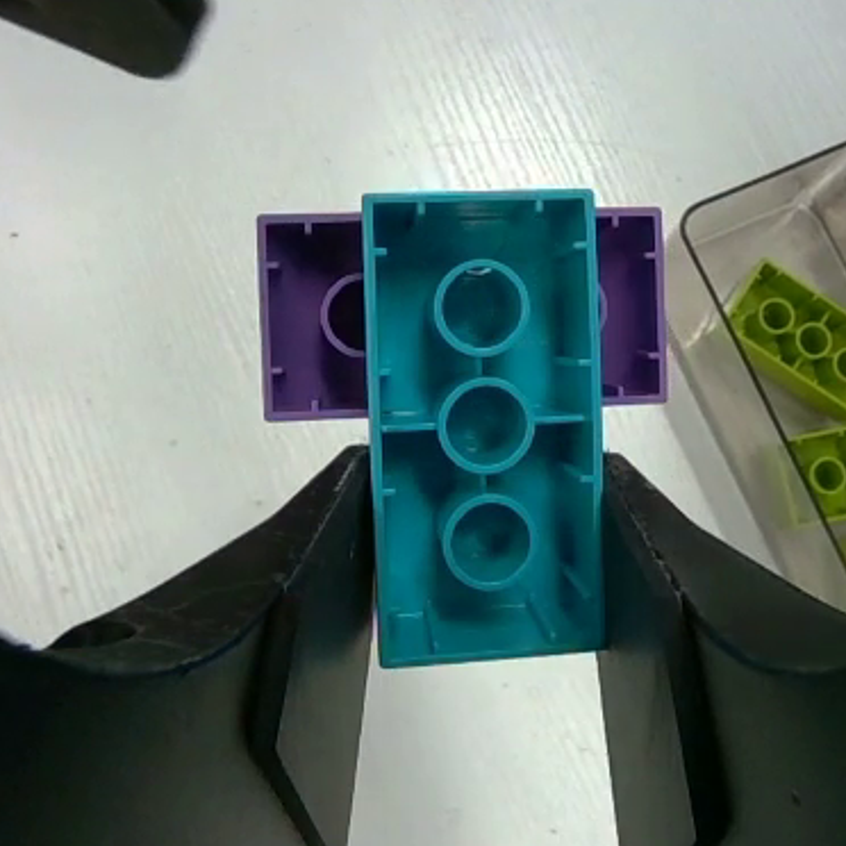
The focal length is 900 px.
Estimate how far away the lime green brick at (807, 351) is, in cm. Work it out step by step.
Actual span ≈ 3.6 cm
Opposite edges: (785, 387), (838, 304)
Apparent span = √((838 - 785)² + (387 - 304)²) = 98 px
Distance = focal length × actual span / apparent span = 900 × 3.6 / 98 = 33.1 cm
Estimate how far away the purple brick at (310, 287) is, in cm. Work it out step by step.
Actual span ≈ 3.0 cm
Opposite edges: (308, 217), (316, 417)
Apparent span = √((316 - 308)² + (417 - 217)²) = 200 px
Distance = focal length × actual span / apparent span = 900 × 3.0 / 200 = 13.5 cm
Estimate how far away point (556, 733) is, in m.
0.316
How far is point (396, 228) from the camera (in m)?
0.125
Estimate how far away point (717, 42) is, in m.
0.375
